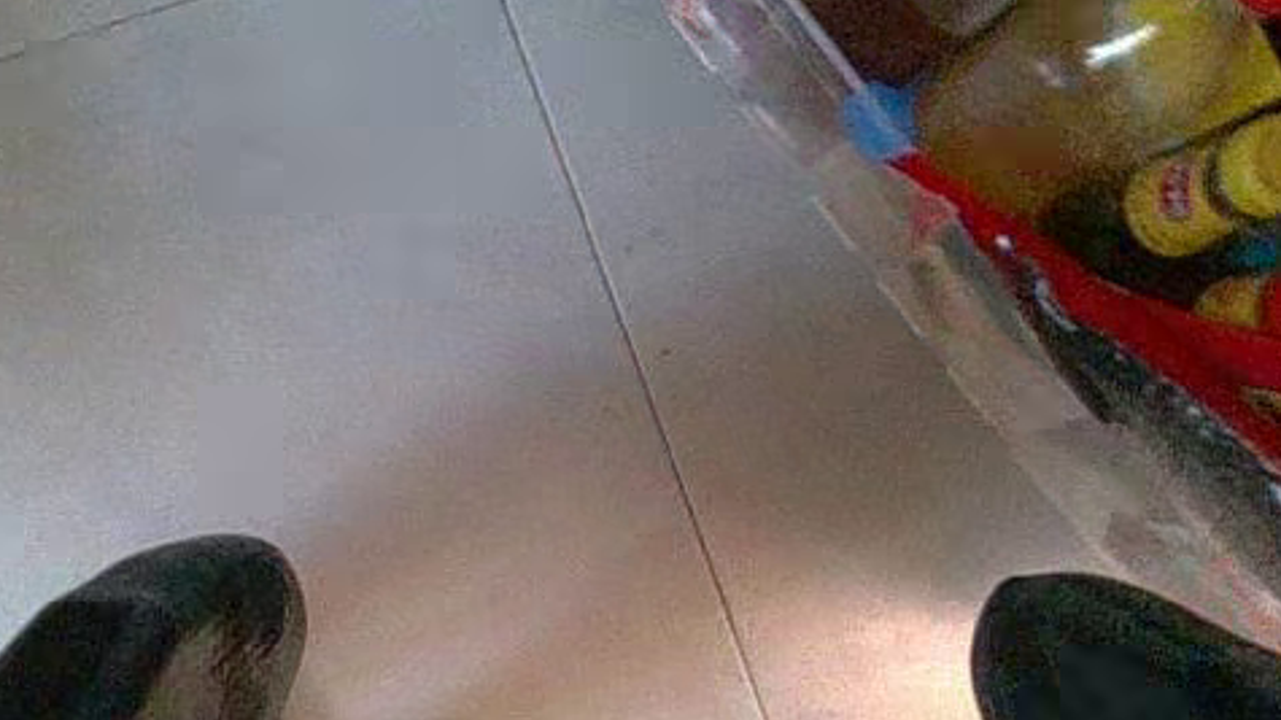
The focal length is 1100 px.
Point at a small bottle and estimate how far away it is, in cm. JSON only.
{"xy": [1263, 171], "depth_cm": 33.3}
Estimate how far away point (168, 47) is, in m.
0.639
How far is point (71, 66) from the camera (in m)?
0.633
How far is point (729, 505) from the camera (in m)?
0.678
